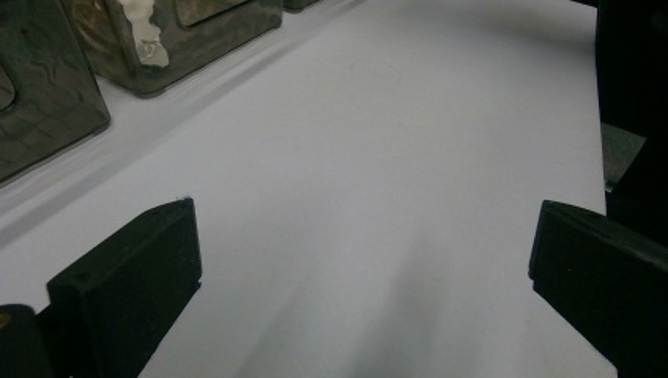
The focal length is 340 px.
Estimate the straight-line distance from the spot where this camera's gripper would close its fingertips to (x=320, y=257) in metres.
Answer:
0.051

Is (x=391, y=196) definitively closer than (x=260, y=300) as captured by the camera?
No

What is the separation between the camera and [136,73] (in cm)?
19.5

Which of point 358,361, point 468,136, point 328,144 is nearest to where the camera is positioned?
point 358,361

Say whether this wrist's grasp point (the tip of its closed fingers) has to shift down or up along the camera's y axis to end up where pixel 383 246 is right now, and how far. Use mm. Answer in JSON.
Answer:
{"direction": "down", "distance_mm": 20}

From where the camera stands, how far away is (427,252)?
0.543 feet

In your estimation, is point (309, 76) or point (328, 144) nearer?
point (328, 144)

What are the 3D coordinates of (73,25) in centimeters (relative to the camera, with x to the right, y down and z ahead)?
(-11.5, -7.2, 15.0)

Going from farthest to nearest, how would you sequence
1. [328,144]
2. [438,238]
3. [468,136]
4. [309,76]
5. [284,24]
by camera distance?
[284,24] → [309,76] → [468,136] → [328,144] → [438,238]

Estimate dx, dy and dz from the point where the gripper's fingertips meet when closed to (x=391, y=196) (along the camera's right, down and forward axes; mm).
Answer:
(22, -4, 73)

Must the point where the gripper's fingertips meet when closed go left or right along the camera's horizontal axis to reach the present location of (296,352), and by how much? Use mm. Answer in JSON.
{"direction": "left", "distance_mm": 24}

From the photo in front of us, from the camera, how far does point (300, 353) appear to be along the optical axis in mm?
128

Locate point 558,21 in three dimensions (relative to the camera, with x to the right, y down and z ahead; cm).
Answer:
(26.5, -19.9, 40.0)

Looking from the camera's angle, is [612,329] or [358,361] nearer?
[612,329]

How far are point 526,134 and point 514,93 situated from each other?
0.054 metres

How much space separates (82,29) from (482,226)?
9.60 inches

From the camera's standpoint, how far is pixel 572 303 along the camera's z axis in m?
0.073

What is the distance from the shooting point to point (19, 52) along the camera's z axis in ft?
0.450

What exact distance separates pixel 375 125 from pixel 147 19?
14.3cm

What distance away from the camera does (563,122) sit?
0.259 m

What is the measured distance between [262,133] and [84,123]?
0.091 metres

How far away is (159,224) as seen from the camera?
2.86 inches

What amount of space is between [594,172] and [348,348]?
0.666 ft

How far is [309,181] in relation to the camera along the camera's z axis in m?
0.185

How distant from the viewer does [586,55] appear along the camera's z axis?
347mm

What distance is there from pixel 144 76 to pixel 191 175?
7.3 centimetres

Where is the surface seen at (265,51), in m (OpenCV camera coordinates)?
(-0.054, -0.108, 0.266)
